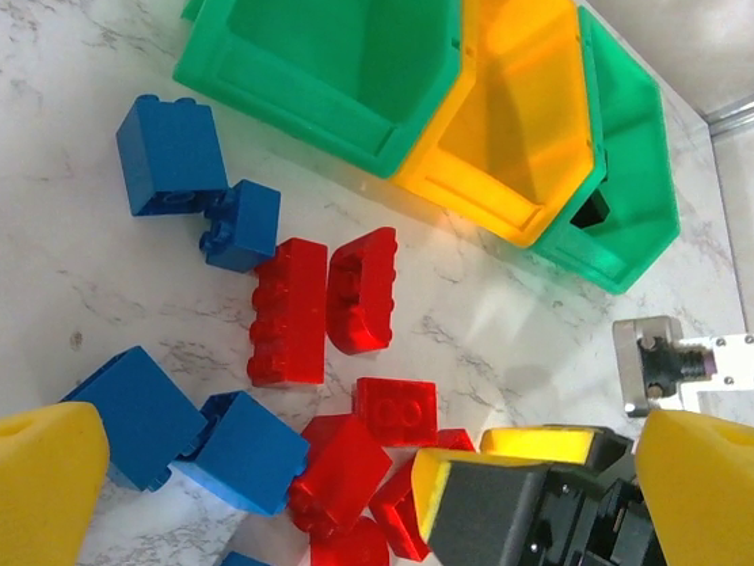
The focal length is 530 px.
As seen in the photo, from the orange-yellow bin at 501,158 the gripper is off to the left.
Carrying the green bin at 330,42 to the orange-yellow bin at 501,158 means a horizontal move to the right in the frame.
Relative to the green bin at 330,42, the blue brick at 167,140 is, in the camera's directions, 6 cm to the left, 9 cm down and 11 cm back.
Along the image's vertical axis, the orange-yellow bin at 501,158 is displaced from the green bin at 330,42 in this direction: down.
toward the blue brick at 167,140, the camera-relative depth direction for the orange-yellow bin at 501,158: closer
